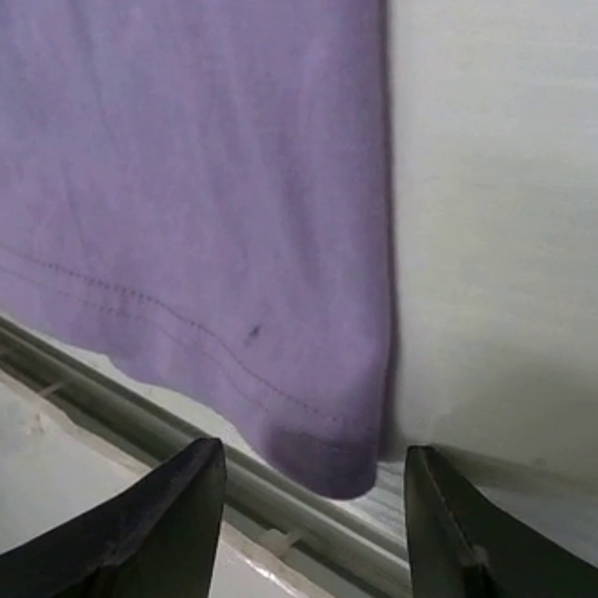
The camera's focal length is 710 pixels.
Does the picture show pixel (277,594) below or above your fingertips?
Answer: below
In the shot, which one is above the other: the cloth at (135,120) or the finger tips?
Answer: the cloth at (135,120)
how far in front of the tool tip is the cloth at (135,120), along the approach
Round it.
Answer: around 7 centimeters
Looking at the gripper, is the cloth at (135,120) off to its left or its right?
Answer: left
